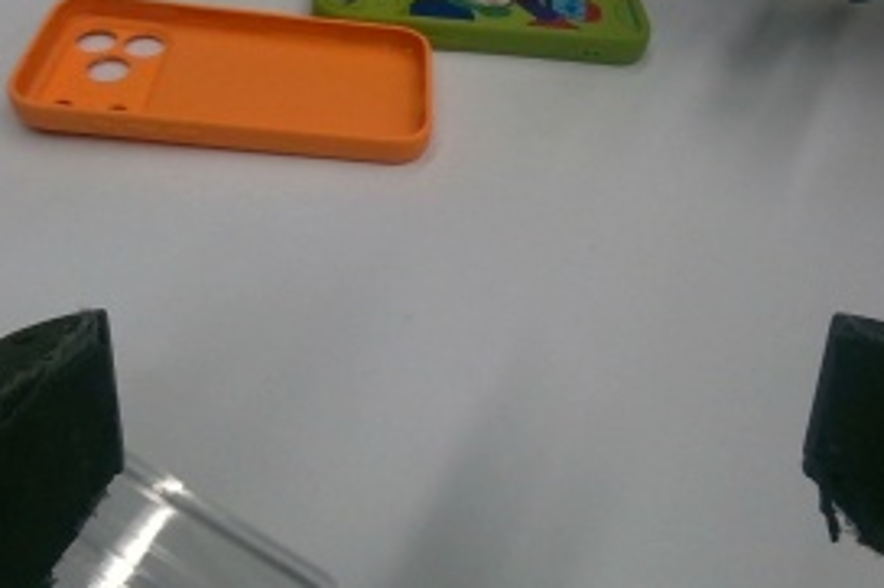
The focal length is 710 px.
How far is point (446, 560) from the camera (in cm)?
17.6
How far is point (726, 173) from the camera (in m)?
0.277
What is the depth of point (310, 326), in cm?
21.5
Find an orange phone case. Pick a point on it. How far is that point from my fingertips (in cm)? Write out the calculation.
Where the fingertips would meet: pixel (460, 336), depth ≈ 11.4 cm
Orange phone case: pixel (144, 69), depth ≈ 27.8 cm
Ahead = object depth - fingertip depth = 27.8 - 11.4 = 16.4 cm
Right of the fingertips ≈ -11.1 cm
Down from the fingertips ≈ -9.4 cm
Straight-line distance = sqrt(ahead^2 + right^2 + down^2) = sqrt(16.4^2 + (-11.1)^2 + (-9.4)^2) = 21.9 cm
